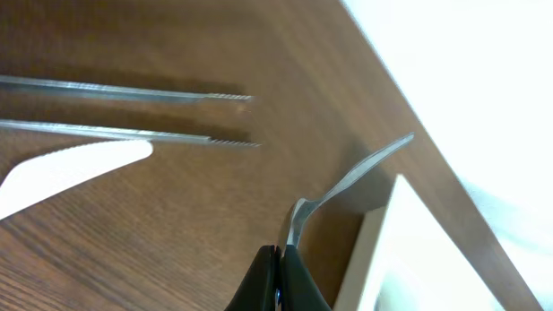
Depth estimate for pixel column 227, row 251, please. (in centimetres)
22.3 cm
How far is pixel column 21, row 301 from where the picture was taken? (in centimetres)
15.0 cm
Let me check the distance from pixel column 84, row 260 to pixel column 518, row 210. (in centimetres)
64.8 cm
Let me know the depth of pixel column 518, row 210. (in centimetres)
51.2 cm
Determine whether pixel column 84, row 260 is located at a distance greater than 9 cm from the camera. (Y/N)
Y
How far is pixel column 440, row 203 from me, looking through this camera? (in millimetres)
457 mm
